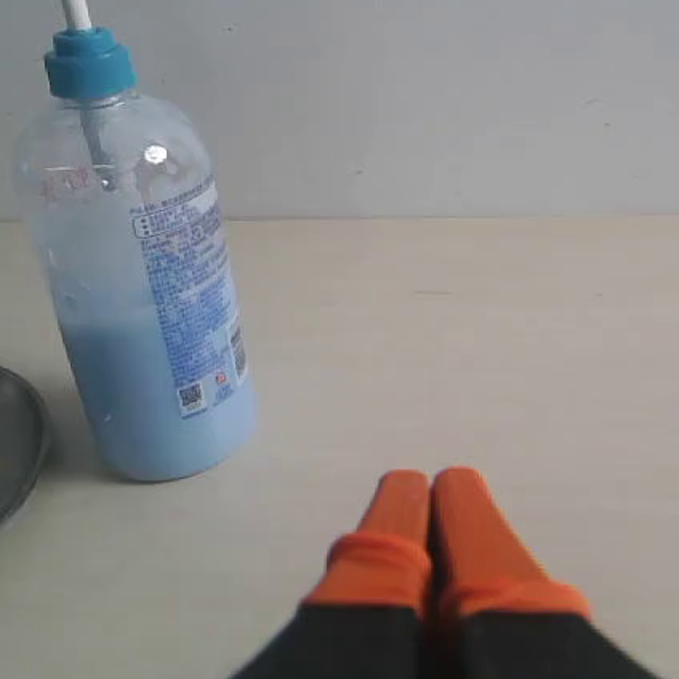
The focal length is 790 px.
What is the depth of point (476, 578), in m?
0.085
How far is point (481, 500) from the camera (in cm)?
10.2
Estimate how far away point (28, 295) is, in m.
0.609
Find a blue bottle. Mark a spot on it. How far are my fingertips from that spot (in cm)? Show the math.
Where the fingertips would meet: pixel (432, 534), depth: about 12.0 cm
Blue bottle: pixel (151, 309), depth: about 36.9 cm
Ahead = object depth - fingertip depth = 36.9 - 12.0 = 24.9 cm
Right of the fingertips: about -12.8 cm
Down from the fingertips: about -3.5 cm
Total distance = sqrt(ahead^2 + right^2 + down^2) = sqrt(24.9^2 + (-12.8)^2 + (-3.5)^2) = 28.2 cm
